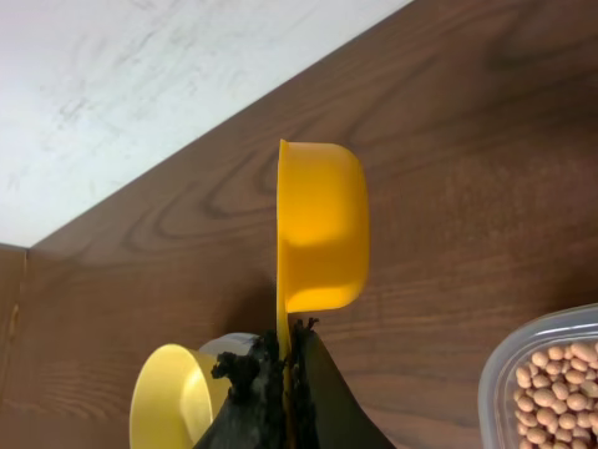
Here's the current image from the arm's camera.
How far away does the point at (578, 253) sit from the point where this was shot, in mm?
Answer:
~237 mm.
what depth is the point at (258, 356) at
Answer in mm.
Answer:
~79 mm.
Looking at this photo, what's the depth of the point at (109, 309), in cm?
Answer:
~59.7 cm.
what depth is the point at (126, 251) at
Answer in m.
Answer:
~0.603 m.
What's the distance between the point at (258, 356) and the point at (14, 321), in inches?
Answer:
~41.5 in.
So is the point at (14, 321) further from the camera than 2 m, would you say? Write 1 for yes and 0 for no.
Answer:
0
